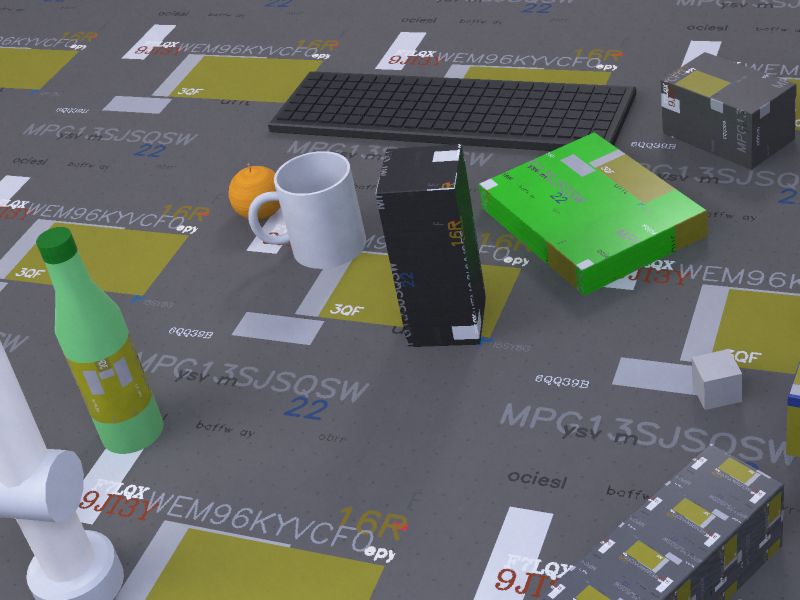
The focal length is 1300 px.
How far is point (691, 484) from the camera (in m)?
0.98
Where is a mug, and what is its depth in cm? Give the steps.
Location: (316, 215)
Endpoints: (292, 159), (316, 268)
Apparent size = sqrt((316 - 292)^2 + (268 - 159)^2) = 112 px
Physical size: about 11.9 cm
Distance = focal length * physical size / apparent size = 1300 * 11.9 / 112 = 138.1 cm
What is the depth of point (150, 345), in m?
1.34
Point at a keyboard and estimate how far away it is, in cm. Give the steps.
Location: (453, 110)
Endpoints: (284, 104), (624, 120)
Apparent size = sqrt((624 - 284)^2 + (120 - 104)^2) = 340 px
Physical size: about 43.1 cm
Distance = focal length * physical size / apparent size = 1300 * 43.1 / 340 = 164.8 cm
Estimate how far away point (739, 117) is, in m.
1.38
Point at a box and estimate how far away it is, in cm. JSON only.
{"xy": [593, 212], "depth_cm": 133.4}
